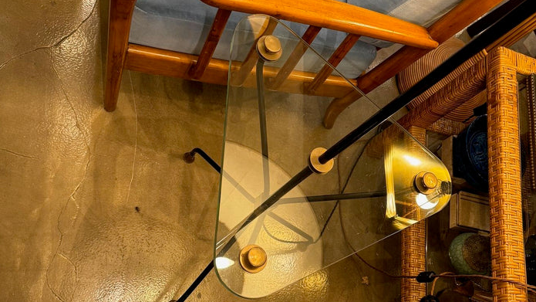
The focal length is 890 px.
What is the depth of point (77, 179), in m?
2.13
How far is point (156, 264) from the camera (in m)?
2.15
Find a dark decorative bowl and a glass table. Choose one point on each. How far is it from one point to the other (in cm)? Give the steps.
Dark decorative bowl: pixel (476, 154), depth ≈ 210.5 cm
Glass table: pixel (308, 166), depth ≈ 181.4 cm
Offset across the image ≈ 39.9 cm
Depth offset = 210.5 - 181.4 = 29.1 cm
Distance = √(offset across the image² + depth offset²) = √(39.9² + 29.1²) = 49.4 cm
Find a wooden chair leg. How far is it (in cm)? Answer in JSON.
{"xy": [118, 40], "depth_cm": 187.3}
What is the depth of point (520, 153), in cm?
200.2
